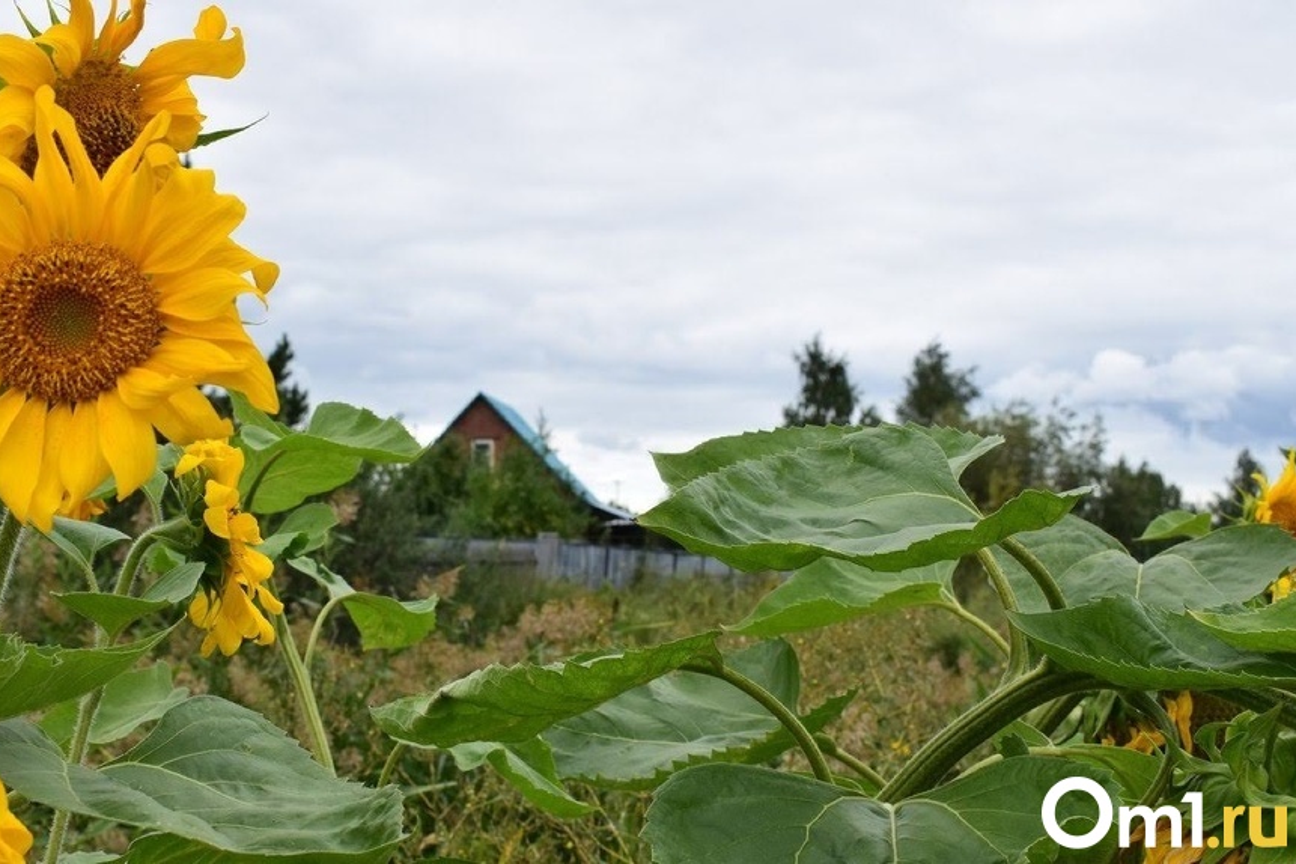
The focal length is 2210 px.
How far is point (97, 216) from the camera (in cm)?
121.0
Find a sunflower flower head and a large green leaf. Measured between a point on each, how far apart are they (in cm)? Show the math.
Sunflower flower head: pixel (62, 316), depth ≈ 121.5 cm
Large green leaf: pixel (846, 506), depth ≈ 117.0 cm
Offset in the image plane ≈ 43.7 cm
Depth offset = 121.5 − 117.0 = 4.5 cm
Distance = √(offset in the image plane² + depth offset²) = √(43.7² + 4.5²) = 43.9 cm
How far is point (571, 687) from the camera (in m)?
1.141
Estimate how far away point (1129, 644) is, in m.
1.148
